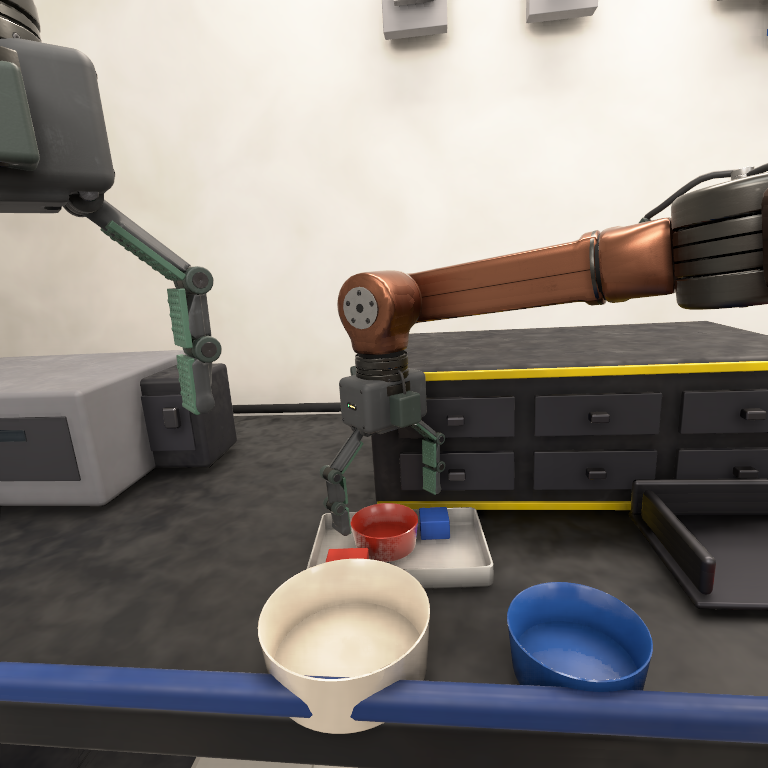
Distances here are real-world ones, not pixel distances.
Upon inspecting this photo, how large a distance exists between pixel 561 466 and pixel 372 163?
122.7 cm

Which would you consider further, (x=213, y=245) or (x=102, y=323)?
(x=102, y=323)

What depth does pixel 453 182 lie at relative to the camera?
152.4 centimetres

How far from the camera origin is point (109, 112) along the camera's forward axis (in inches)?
62.44

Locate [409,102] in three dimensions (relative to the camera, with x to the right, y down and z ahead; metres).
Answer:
(0.078, -0.864, 1.480)

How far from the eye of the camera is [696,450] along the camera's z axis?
63.9cm

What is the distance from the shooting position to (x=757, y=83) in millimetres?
1370

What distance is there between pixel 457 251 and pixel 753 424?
1095mm

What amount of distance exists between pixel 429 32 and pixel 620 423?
4.272 feet

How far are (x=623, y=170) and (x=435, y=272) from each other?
123.6cm

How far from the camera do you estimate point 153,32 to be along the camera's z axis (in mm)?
1511

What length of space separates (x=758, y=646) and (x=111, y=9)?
2139 millimetres

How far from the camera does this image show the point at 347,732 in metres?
0.396

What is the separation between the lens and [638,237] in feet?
1.391

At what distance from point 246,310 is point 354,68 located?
840 mm

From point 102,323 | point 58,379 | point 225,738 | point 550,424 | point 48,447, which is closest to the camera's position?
point 225,738

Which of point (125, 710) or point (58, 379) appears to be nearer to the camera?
point (125, 710)

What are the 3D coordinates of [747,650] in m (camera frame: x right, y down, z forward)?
(0.343, 0.251, 0.455)

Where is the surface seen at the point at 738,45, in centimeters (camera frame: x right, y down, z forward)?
(99.4, -94.9, 135.2)

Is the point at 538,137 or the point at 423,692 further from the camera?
the point at 538,137

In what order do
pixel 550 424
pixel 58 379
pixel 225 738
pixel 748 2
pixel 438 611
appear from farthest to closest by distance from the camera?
pixel 748 2 → pixel 58 379 → pixel 550 424 → pixel 438 611 → pixel 225 738

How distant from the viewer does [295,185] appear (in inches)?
62.16

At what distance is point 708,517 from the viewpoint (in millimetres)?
648
